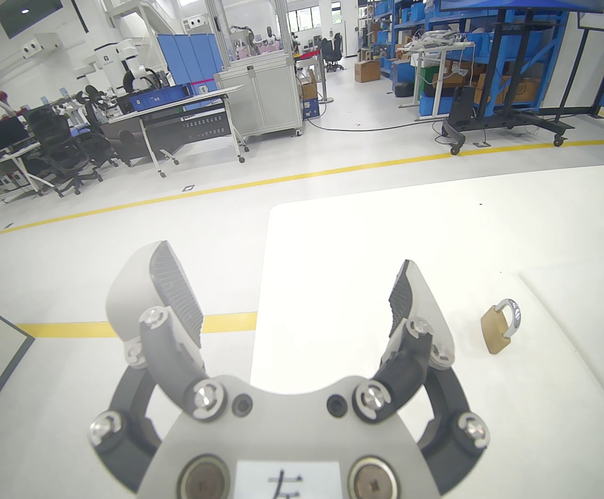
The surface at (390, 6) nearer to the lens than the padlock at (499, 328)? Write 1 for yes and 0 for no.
0
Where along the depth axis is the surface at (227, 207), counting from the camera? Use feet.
Estimated at 6.7ft.
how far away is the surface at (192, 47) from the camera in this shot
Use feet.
12.0ft.
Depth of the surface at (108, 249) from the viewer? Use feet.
Approximately 6.3ft.
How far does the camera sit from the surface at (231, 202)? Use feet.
About 6.8ft.
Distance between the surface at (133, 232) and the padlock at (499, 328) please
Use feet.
It's about 8.3ft.
